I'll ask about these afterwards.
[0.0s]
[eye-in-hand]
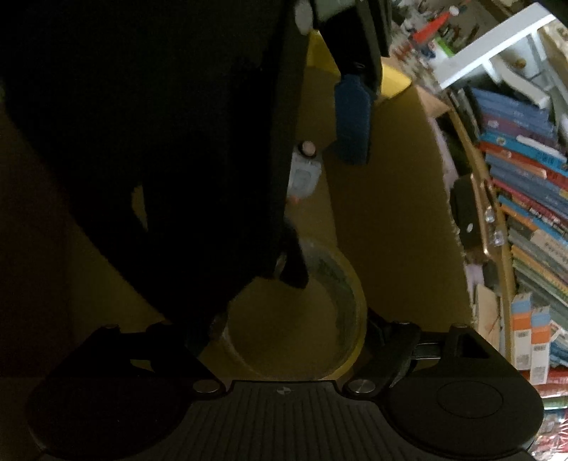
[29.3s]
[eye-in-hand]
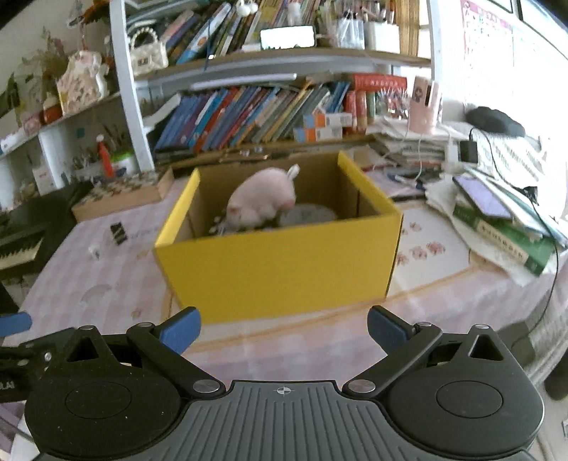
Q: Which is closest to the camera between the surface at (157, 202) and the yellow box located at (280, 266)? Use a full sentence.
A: Comparing the surface at (157, 202) with the yellow box located at (280, 266), the nearer to the camera is the yellow box located at (280, 266).
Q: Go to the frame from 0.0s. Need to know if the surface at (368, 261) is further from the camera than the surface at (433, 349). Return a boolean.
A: true
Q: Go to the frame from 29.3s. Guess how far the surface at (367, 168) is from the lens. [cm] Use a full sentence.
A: The surface at (367, 168) appears at a camera distance of 64.7 cm.
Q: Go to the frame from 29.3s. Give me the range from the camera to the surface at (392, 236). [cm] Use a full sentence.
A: The distance from the camera to the surface at (392, 236) is 25.0 cm.
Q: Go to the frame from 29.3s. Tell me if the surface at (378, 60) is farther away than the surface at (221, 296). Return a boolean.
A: true
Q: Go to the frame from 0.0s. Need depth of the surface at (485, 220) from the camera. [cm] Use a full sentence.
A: Measured from the camera, the surface at (485, 220) is 30.5 cm away.
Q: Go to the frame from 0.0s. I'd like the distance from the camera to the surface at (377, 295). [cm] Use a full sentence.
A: The z-distance from the camera to the surface at (377, 295) is 18.9 cm.
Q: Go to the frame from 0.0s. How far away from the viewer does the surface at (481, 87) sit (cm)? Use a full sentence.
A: The distance between the lens and the surface at (481, 87) is 38.1 cm.
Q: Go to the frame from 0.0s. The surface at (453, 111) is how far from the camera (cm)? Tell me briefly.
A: The surface at (453, 111) sits 40.1 cm from the camera.
